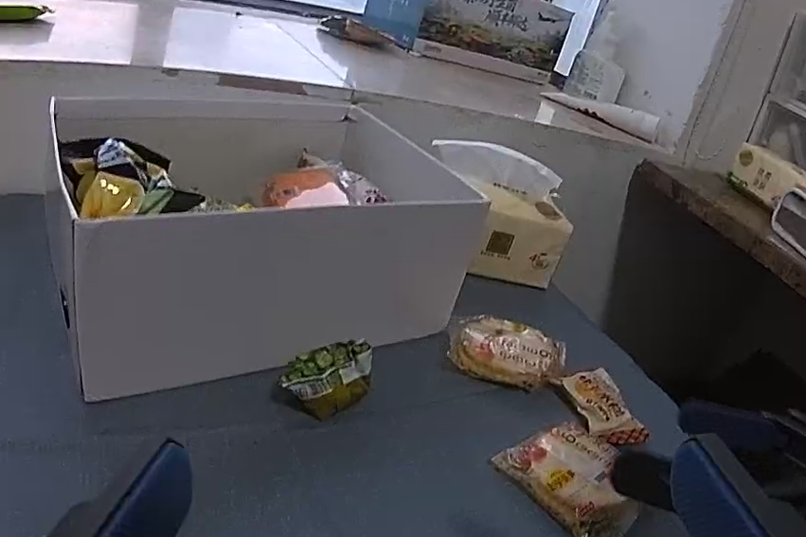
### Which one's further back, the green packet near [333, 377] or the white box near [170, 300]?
The green packet is further away.

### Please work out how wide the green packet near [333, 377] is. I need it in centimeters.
That'd be about 5.4cm.

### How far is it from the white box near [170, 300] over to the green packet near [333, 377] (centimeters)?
approx 10.7cm

